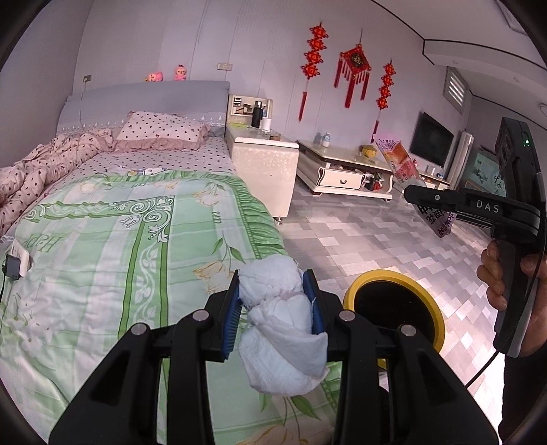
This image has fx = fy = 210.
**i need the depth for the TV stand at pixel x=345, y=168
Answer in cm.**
Close to 223.2 centimeters.

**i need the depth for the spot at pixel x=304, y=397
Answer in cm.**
Close to 22.2 centimeters.

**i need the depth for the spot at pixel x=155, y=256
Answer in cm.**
Close to 44.3 centimeters.

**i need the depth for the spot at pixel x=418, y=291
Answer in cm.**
Close to 42.7 centimeters.

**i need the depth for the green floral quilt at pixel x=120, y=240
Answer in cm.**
Close to 45.9 centimeters.

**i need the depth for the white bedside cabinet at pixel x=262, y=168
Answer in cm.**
Close to 136.0 centimeters.

